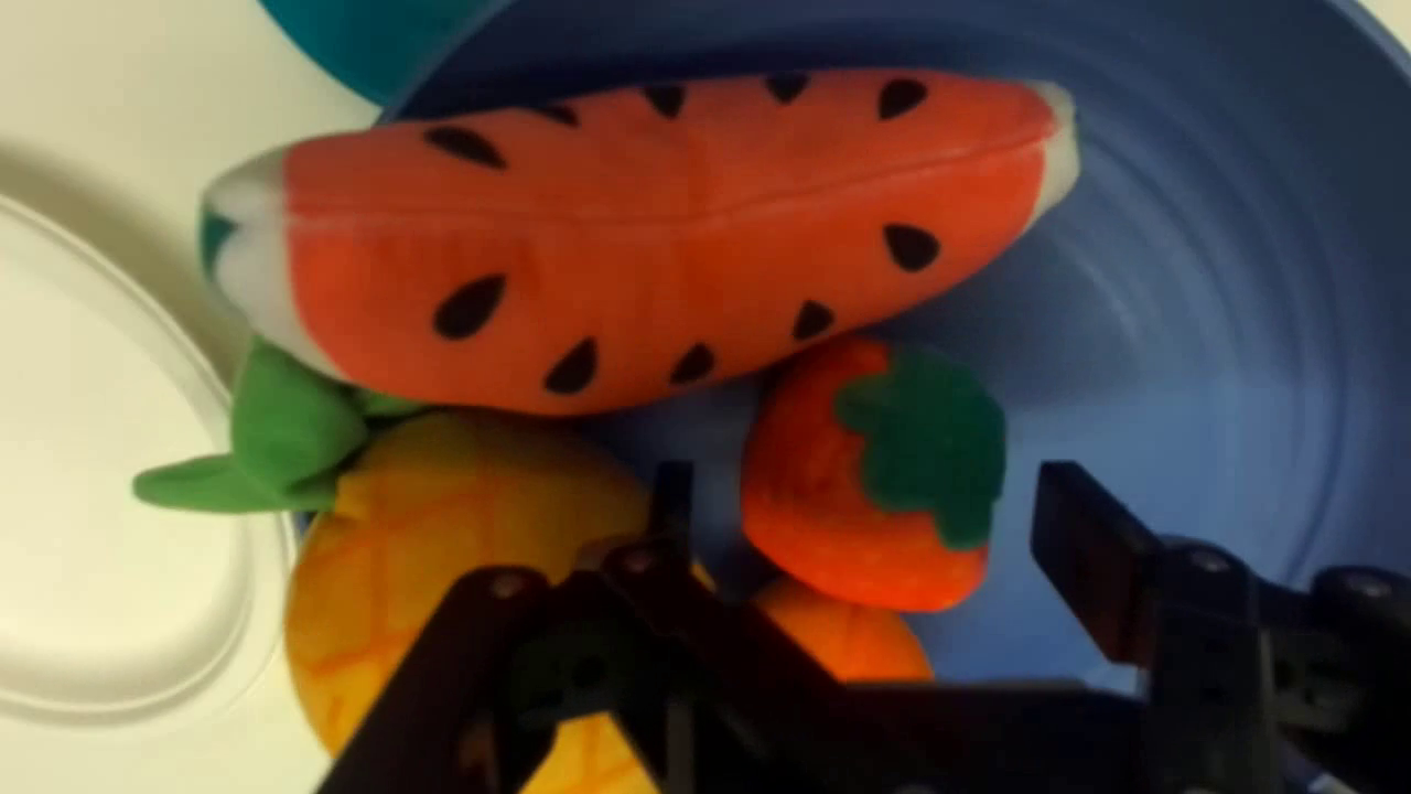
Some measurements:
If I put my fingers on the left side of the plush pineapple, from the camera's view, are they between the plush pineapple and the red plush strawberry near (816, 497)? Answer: no
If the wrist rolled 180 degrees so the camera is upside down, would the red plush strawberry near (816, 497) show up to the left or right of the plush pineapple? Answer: left
